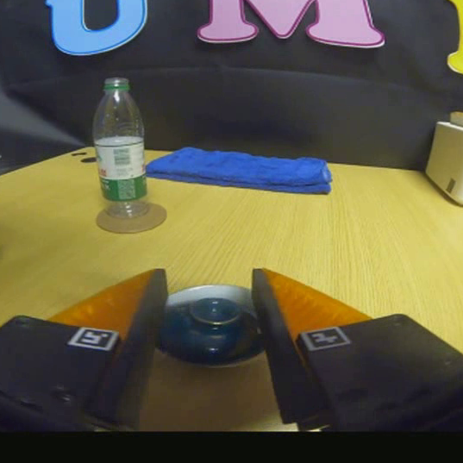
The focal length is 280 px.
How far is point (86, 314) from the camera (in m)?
0.095
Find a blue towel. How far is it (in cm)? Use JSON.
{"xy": [298, 175], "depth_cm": 49.2}
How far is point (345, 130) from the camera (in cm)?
56.2
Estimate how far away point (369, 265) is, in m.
0.257
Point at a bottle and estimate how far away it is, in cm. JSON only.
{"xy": [118, 123], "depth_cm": 34.7}
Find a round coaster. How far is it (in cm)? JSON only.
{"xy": [118, 225], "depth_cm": 37.2}
